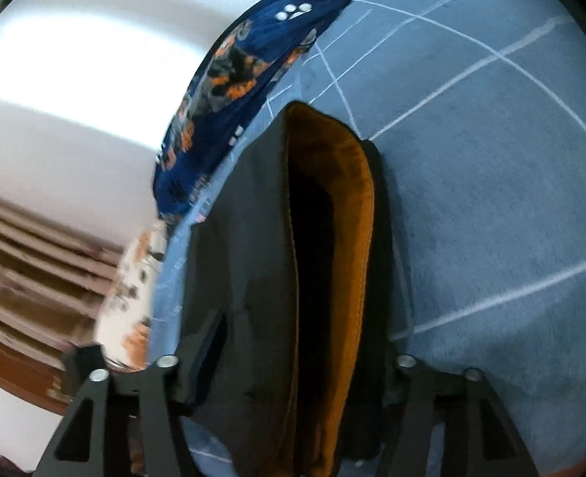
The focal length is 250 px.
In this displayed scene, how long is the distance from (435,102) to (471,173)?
2.38 inches

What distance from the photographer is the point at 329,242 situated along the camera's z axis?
0.134m

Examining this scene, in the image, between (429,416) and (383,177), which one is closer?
(429,416)

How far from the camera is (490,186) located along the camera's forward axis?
0.269ft

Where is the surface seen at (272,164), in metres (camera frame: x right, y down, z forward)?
(-0.010, -0.035, 0.115)

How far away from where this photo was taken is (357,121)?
17.6 cm

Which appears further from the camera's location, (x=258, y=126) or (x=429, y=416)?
(x=258, y=126)

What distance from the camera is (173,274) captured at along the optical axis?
0.587 m

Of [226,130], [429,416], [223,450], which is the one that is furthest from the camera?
[226,130]

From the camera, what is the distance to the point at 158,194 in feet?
2.171

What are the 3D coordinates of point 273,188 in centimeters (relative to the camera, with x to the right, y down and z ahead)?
(-0.9, -2.3, 11.1)

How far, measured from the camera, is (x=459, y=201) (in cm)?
9.4

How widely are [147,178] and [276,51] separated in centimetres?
68.2

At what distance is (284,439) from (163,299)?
0.646 m

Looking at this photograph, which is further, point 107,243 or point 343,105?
point 107,243

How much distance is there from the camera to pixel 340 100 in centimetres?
20.8

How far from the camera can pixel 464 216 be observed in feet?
0.297

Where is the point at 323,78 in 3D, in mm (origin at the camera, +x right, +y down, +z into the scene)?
(38, -195, 254)

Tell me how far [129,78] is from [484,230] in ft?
2.626

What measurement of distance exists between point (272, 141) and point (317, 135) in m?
0.027

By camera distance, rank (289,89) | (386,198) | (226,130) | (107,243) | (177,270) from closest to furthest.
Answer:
(386,198) < (289,89) < (226,130) < (177,270) < (107,243)

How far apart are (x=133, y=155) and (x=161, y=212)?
260mm

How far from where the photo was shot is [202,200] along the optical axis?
54.2 centimetres
